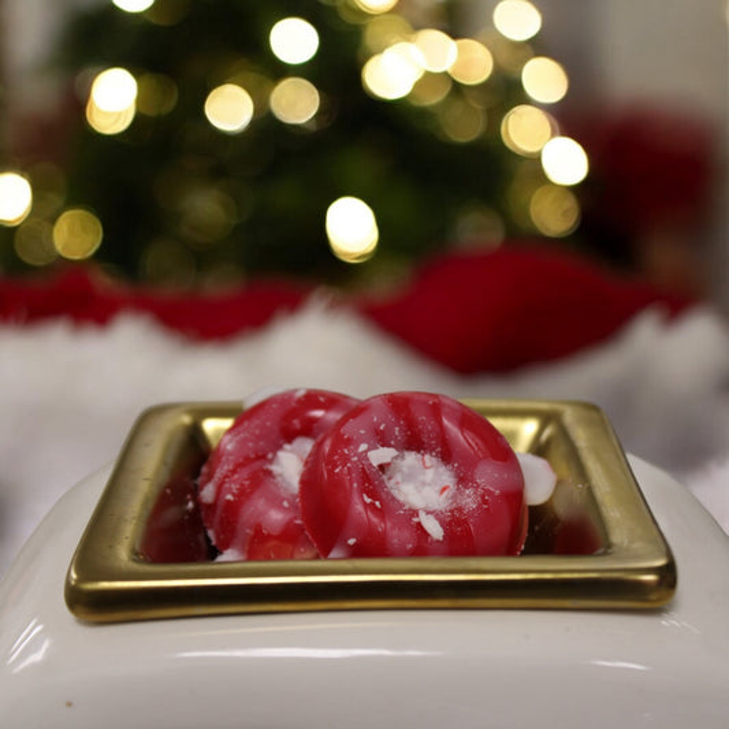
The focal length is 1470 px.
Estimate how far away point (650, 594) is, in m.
0.232
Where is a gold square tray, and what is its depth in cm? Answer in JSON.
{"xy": [546, 576], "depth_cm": 23.0}
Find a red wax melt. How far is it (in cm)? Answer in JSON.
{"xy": [412, 483], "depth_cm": 25.1}
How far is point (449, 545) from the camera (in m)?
0.243
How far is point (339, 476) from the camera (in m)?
0.246
